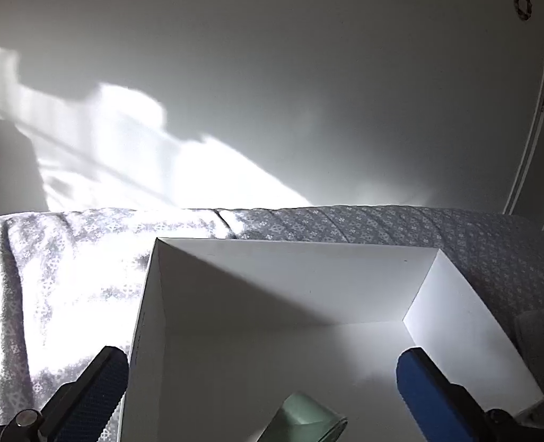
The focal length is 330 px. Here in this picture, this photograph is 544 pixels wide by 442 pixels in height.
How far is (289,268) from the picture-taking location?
306 millimetres

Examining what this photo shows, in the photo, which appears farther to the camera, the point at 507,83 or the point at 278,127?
the point at 507,83

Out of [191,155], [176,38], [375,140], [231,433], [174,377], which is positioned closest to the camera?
[231,433]

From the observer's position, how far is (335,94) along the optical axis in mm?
1125

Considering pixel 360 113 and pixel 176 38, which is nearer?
pixel 176 38

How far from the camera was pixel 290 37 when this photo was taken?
97.5 cm

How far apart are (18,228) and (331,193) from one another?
1137 mm

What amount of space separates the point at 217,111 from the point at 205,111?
0.040 metres

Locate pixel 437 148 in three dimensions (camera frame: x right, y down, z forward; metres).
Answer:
(0.790, -0.360, 1.391)

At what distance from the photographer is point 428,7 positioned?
3.367ft

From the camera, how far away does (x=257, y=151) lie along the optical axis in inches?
44.98

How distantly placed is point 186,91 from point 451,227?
0.847 m

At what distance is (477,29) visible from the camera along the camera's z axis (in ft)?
3.689

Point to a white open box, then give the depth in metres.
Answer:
(471, 327), 0.264 metres

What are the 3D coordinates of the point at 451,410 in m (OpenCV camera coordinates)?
(0.048, 0.048, 0.065)

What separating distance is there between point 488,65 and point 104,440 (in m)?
1.884

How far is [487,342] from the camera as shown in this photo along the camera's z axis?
237 mm

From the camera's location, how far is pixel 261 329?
13.19 inches

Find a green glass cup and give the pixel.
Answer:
(298,436)
